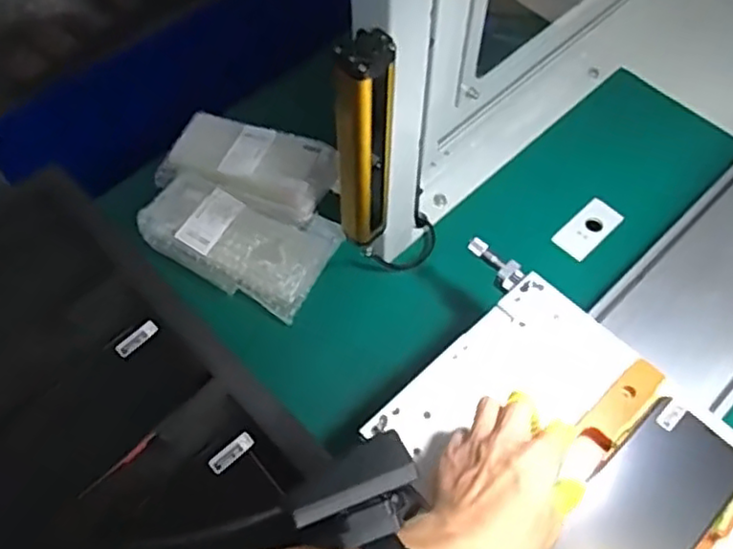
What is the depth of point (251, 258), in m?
0.66
